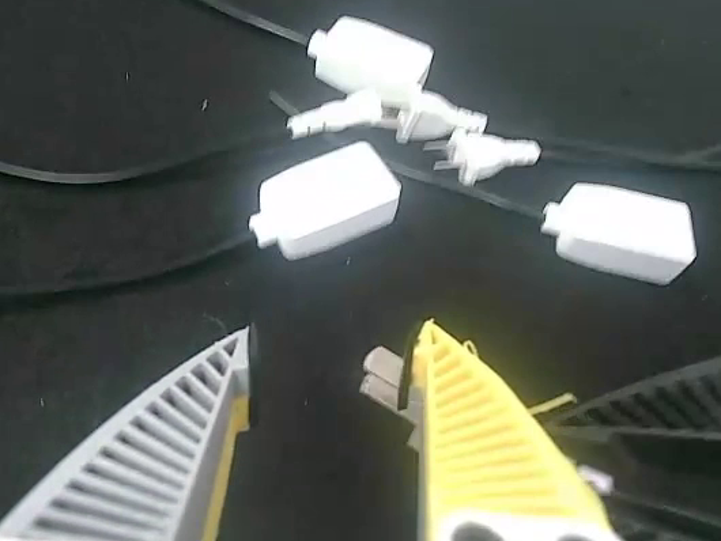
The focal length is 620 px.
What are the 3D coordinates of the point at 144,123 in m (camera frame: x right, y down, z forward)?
(-0.089, -0.061, 0.250)

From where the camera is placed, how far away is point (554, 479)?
8.1cm

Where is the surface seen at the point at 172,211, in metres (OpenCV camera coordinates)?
(-0.071, -0.022, 0.230)

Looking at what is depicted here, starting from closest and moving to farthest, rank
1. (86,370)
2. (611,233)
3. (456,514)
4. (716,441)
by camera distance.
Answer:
(456,514)
(716,441)
(86,370)
(611,233)

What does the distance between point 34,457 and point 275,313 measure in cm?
8.6

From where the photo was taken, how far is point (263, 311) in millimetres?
216

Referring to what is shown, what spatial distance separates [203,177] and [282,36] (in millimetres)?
93

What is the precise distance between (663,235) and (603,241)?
0.025 m

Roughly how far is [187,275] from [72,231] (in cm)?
4.5

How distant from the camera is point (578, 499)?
78mm

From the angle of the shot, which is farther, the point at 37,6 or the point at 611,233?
the point at 37,6

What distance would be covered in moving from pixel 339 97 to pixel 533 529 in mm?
235

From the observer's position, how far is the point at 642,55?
0.341 m

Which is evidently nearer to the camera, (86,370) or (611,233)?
(86,370)

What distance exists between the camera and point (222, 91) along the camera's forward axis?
0.879 ft

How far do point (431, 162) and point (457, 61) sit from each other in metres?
0.072

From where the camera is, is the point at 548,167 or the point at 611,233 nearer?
the point at 611,233

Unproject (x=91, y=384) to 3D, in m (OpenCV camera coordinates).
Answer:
(-0.084, 0.036, 0.191)

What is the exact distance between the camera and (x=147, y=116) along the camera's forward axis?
0.829ft

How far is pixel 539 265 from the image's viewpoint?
9.89 inches

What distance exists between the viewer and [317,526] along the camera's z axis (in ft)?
0.600

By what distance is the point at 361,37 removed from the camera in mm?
276

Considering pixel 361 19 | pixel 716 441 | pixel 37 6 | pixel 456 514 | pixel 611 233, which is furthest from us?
pixel 361 19
